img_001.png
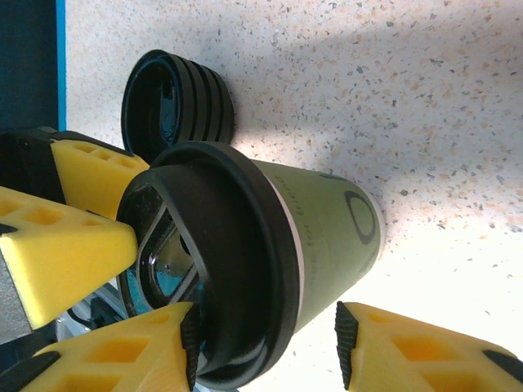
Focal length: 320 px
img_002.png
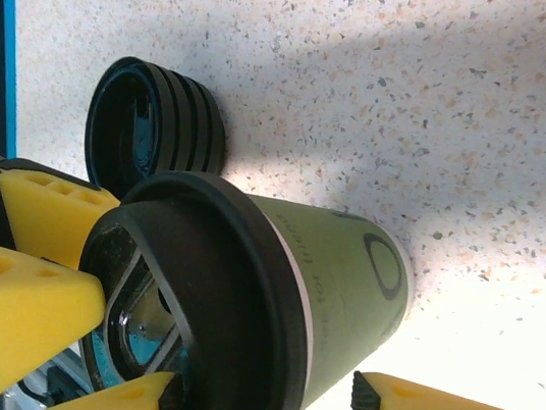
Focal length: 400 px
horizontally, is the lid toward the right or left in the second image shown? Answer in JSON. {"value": "left"}
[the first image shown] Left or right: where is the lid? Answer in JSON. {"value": "left"}
